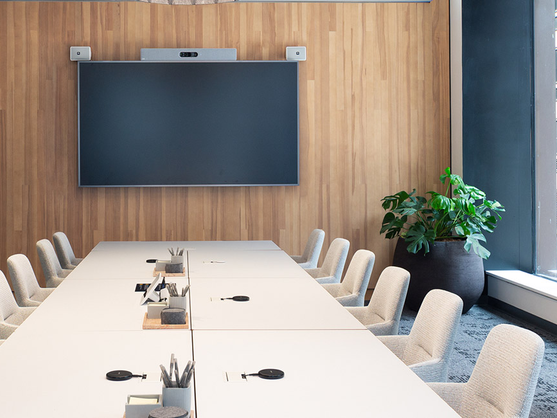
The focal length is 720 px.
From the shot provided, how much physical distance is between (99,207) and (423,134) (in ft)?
10.5

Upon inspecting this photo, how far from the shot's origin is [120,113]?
6.57 metres

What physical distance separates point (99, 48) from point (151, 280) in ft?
11.6

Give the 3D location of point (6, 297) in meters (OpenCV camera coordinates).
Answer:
(-1.35, 0.44, 3.46)

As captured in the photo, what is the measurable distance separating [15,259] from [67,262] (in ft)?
4.67

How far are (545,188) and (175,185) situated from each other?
10.4 ft

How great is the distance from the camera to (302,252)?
708cm

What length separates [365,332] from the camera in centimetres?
267

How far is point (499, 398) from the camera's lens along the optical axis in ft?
7.67

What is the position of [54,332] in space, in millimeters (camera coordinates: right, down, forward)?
(-817, 452, 2562)

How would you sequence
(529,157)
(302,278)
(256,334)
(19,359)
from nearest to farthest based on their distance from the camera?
(19,359)
(256,334)
(302,278)
(529,157)

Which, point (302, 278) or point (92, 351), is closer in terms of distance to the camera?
point (92, 351)

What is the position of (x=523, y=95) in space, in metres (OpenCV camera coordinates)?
(2.03, -0.95, 6.29)

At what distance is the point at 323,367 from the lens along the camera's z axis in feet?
7.24

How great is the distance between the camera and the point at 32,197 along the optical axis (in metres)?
6.66

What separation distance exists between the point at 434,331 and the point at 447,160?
14.5 ft

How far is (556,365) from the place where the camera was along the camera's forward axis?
4757 millimetres

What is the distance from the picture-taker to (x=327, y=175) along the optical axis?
7028 millimetres

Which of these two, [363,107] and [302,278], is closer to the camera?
[302,278]

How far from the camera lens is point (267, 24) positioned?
22.6ft

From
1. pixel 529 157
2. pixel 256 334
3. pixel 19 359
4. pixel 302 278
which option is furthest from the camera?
pixel 529 157

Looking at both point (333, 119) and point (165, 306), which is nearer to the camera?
point (165, 306)

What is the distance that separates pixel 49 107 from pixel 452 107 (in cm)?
381
